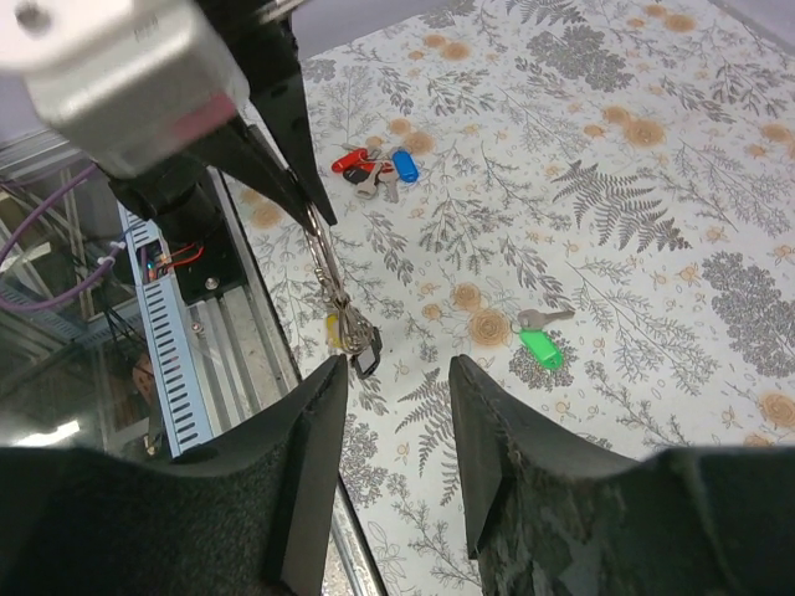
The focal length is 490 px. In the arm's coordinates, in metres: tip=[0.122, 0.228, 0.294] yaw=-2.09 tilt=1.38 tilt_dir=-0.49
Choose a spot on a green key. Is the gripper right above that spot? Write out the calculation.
Green key: at (537, 342)
Spot straight below the gripper: (448, 496)
Error right in the picture: about 0.087 m
Error up in the picture: about 0.134 m
Picture right, in the arm's axes = (cos(yaw), sin(yaw)) = (cos(-2.09), sin(-2.09)) = (-0.496, -0.868)
Picture up, in the arm's axes = (-sin(yaw), cos(yaw)) = (0.868, -0.496)
Move = error right * picture right + error up * picture up = 0.087 * (-0.496, -0.868) + 0.134 * (0.868, -0.496) = (0.073, -0.142) m
Goal = tip + move = (0.122, 0.228) + (0.073, -0.142) = (0.195, 0.086) m
Distance to move = sqrt(0.073^2 + (-0.142)^2) = 0.160 m
Lined up (within 0.02 m)? 0.160 >= 0.02, so no
